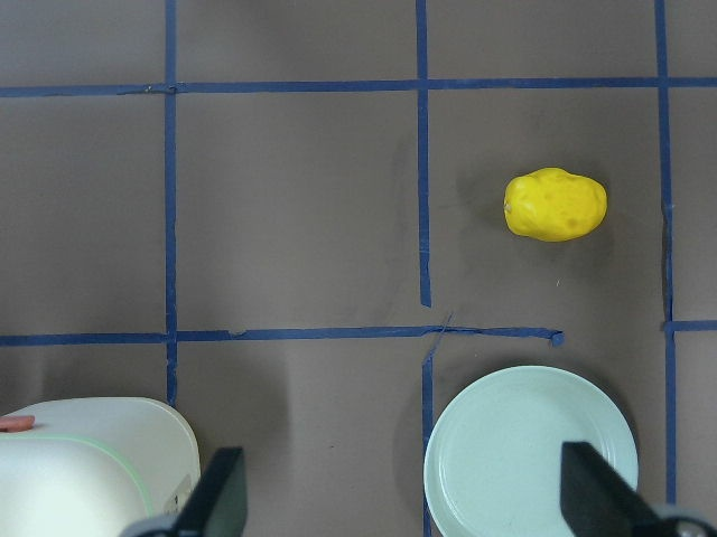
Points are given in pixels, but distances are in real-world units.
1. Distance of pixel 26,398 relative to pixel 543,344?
51 cm
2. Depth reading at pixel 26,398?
50 cm
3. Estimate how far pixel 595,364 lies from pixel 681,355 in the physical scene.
9 cm
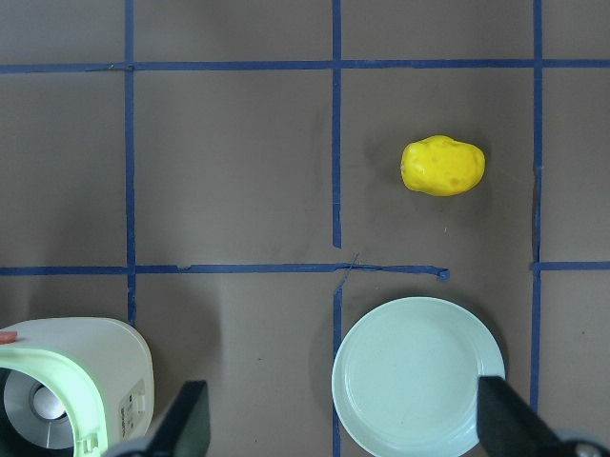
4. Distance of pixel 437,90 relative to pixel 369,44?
10 cm
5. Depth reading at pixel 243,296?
53 cm
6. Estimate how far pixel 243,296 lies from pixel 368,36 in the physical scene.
34 cm
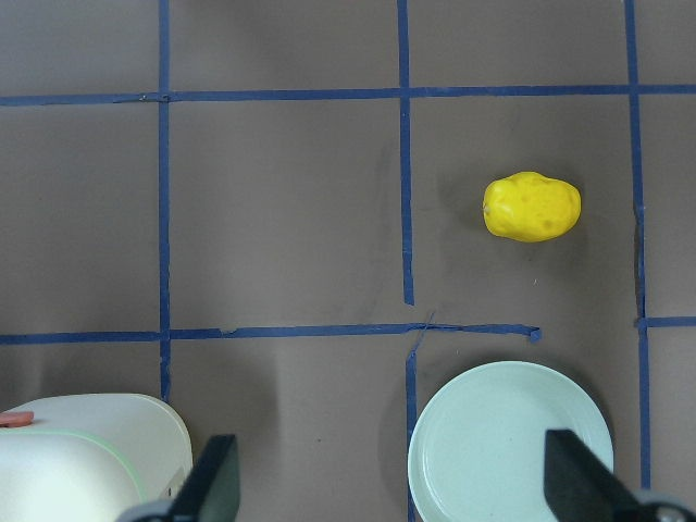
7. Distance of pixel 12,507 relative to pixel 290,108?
40 cm
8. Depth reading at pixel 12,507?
32 cm
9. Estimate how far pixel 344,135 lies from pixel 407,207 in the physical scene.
10 cm
